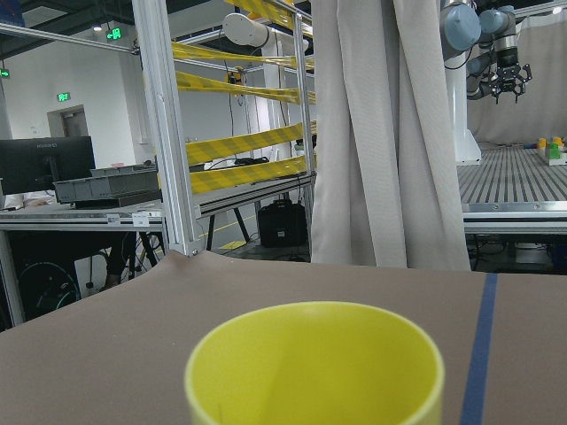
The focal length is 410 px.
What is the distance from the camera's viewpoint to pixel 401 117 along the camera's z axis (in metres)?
0.939

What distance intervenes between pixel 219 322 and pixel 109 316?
0.121m

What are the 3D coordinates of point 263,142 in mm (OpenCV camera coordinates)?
(-99, -350, 2006)

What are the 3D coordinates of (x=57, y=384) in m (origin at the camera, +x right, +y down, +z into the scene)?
(-0.158, 0.118, 0.285)

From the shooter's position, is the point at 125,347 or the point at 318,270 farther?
the point at 318,270

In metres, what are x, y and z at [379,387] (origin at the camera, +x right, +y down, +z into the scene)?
(0.034, 0.062, 0.148)

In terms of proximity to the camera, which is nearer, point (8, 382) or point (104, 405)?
point (104, 405)

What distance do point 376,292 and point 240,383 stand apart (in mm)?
272

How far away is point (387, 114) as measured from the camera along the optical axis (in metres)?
0.936

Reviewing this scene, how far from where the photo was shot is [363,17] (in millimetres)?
932

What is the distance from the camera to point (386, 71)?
94.0cm

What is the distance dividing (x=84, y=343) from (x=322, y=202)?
75.3 centimetres

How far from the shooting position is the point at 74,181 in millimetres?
1791

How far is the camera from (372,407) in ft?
0.493

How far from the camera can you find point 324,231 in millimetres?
1035

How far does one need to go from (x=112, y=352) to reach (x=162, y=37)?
0.402 metres

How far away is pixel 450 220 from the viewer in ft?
2.949

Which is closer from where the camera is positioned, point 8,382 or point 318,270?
point 8,382

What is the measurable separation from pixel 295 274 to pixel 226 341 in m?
0.327

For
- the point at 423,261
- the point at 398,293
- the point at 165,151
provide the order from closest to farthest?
the point at 398,293 < the point at 165,151 < the point at 423,261

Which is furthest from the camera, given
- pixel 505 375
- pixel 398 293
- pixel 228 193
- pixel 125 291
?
pixel 228 193

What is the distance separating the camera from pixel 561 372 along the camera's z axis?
0.242 meters

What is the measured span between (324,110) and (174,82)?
20.60 inches
